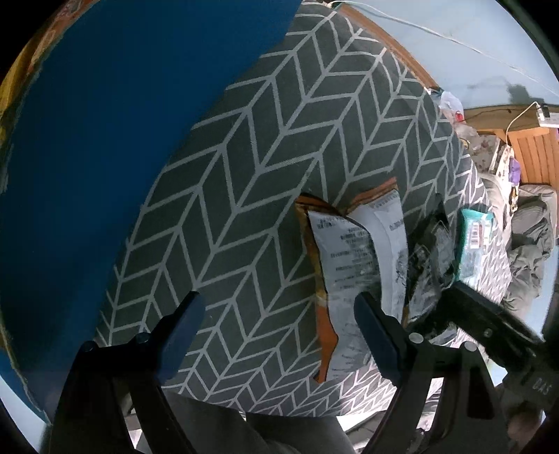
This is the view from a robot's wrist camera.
Would the point at (166, 140) be more than 0.2 m from the camera in this shot? no
Please tell me the depth of the point at (236, 254) as seen from the camera. (in metres) 0.149 m
distance from the point at (236, 254) to the point at (276, 177), in metres? 0.060 m
Please report the distance between the lens and the point at (130, 123). (in metres) 0.108 m
